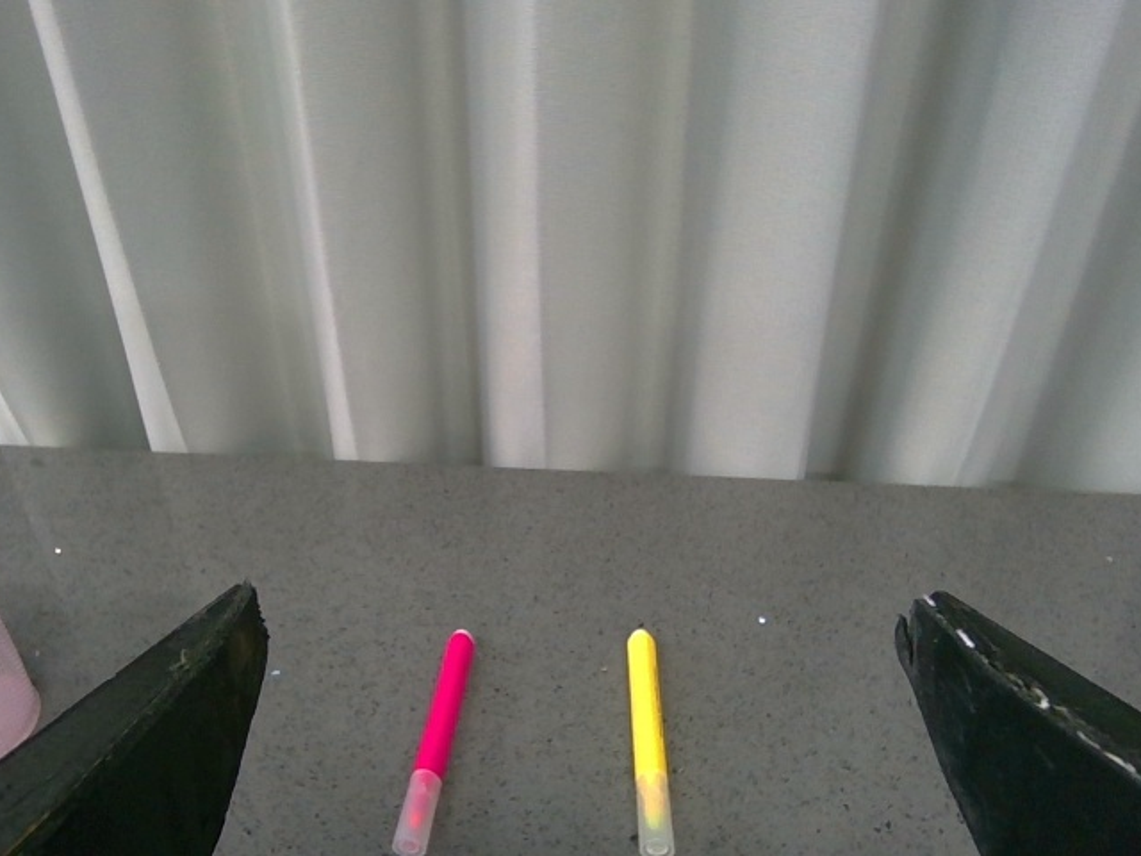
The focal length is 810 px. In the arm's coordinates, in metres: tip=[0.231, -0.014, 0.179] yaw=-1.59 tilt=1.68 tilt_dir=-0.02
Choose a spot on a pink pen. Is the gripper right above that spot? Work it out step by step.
Pink pen: pixel (421, 785)
Spot straight below the gripper: below the image
Offset right in the image ≈ -0.058 m
Offset up in the image ≈ 0.196 m
Image right, in the arm's axes = (cos(yaw), sin(yaw)) = (cos(-1.59), sin(-1.59)) = (-0.019, -1.000)
Image up, in the arm's axes = (-sin(yaw), cos(yaw)) = (1.000, -0.019)
Move = offset right * image right + offset up * image up = -0.058 * (-0.019, -1.000) + 0.196 * (1.000, -0.019) = (0.197, 0.054) m
Target = tip + move = (0.231, -0.014) + (0.197, 0.054) = (0.428, 0.040) m
Length of the move = sqrt(0.197^2 + 0.054^2) = 0.204 m
Lined up (within 0.02 m)? 0.204 >= 0.02, so no
